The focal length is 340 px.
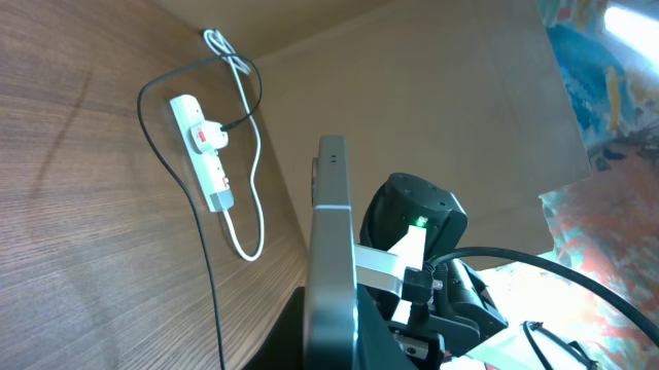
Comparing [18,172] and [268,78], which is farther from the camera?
[268,78]

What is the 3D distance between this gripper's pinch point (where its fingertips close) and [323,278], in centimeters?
3.0

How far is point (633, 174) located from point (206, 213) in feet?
8.563

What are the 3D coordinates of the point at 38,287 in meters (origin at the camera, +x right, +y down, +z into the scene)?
(-0.247, 0.086, 0.280)

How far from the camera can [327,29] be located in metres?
0.910

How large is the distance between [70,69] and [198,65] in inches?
12.69

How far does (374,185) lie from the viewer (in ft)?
3.041

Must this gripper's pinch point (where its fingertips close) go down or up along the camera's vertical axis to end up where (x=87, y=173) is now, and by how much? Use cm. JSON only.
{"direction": "up", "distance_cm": 4.7}

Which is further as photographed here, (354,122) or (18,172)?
(354,122)

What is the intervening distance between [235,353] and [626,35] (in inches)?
98.39

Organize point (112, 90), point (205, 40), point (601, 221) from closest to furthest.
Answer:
1. point (112, 90)
2. point (205, 40)
3. point (601, 221)

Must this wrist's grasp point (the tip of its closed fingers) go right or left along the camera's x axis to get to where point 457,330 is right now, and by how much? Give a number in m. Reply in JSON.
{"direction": "right", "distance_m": 0.103}

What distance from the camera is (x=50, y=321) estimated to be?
0.922ft

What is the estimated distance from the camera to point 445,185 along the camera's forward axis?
0.893 m

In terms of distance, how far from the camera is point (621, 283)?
215.6 cm

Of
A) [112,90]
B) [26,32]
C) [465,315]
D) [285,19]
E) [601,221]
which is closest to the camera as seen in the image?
[465,315]

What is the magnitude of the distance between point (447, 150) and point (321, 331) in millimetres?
886

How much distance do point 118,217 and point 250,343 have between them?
0.995 feet

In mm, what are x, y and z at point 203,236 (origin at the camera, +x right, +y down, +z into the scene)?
(-195, 79, 512)

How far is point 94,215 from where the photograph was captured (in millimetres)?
352

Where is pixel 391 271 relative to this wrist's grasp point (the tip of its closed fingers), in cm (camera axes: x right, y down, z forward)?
(3.3, 1.1, 7.9)

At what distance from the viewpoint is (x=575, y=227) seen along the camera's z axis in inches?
86.23

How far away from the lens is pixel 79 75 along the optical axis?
1.282 ft

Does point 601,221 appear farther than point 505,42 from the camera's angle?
Yes

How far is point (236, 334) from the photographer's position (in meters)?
0.521

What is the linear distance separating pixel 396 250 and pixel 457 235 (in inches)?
4.09

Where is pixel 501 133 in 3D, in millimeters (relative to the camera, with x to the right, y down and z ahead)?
(442, -136, 855)
